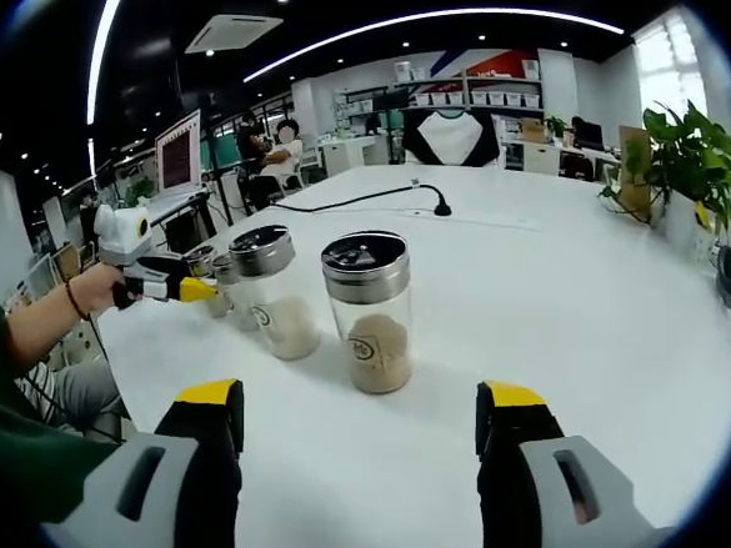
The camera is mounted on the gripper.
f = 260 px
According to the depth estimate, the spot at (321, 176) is 348.7 centimeters from the camera.
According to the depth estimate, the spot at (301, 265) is 40.7 centimeters from the camera.
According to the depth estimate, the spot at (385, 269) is 14.3 centimeters from the camera.
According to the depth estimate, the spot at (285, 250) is 20.0 centimeters from the camera.
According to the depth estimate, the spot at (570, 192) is 59.6 centimeters from the camera.
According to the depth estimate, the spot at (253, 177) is 222.7 centimeters from the camera.
